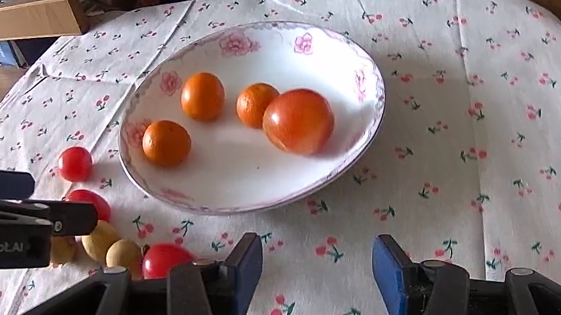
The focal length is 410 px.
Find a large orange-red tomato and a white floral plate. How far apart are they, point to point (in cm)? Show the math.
Large orange-red tomato: at (299, 119), depth ≈ 23.8 cm
White floral plate: at (232, 170), depth ≈ 26.0 cm
Offset across the image ≈ 5.5 cm
Depth offset = 26.0 − 23.8 = 2.2 cm
Straight-line distance = √(offset across the image² + depth offset²) = √(5.5² + 2.2²) = 5.9 cm
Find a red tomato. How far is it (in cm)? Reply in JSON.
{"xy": [75, 163], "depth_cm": 26.3}
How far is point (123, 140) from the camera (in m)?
0.251
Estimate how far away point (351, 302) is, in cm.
20.1
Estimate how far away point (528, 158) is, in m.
0.246
